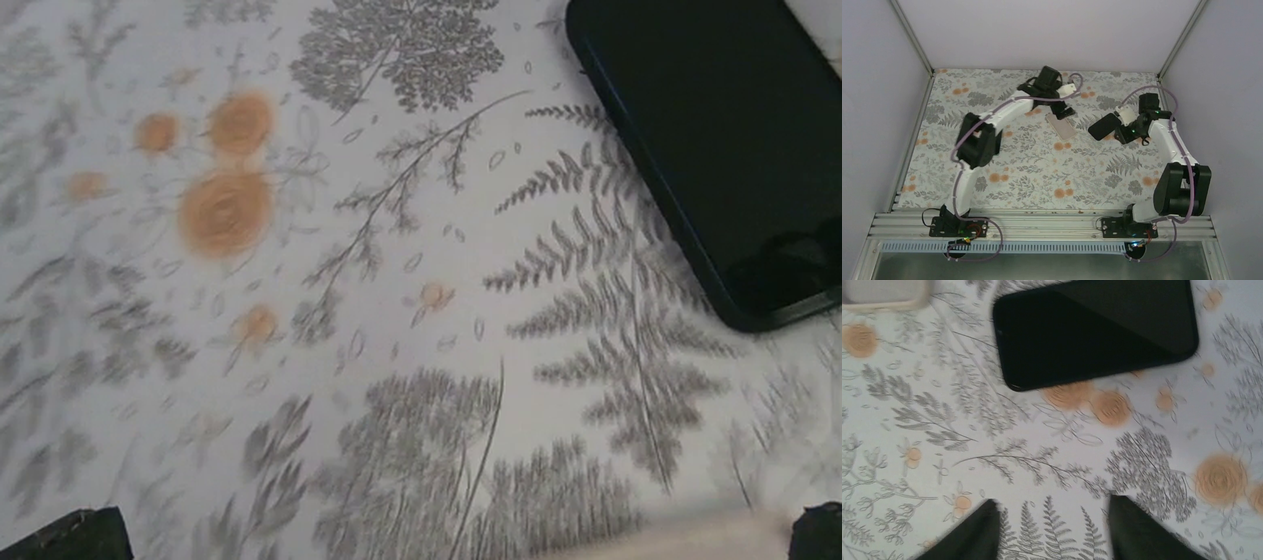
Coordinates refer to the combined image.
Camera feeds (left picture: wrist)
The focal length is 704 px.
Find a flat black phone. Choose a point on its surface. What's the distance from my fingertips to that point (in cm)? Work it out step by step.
Where the fingertips would meet: at (456, 546), depth: about 9.5 cm
Flat black phone: at (753, 133), depth: about 24.2 cm
Forward = object depth - fingertip depth = 24.2 - 9.5 = 14.7 cm
Right of the fingertips: about 10.6 cm
Down from the fingertips: about -9.0 cm
Straight-line distance = sqrt(forward^2 + right^2 + down^2) = sqrt(14.7^2 + 10.6^2 + (-9.0)^2) = 20.2 cm
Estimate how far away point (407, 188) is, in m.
0.268
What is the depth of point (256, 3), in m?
0.316
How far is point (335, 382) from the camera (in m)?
0.245
